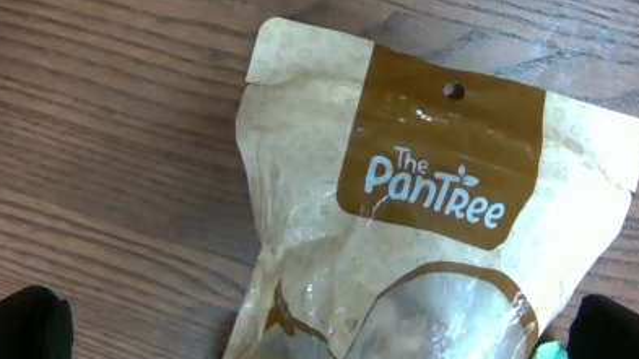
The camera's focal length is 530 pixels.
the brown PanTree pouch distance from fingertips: 10.0 centimetres.
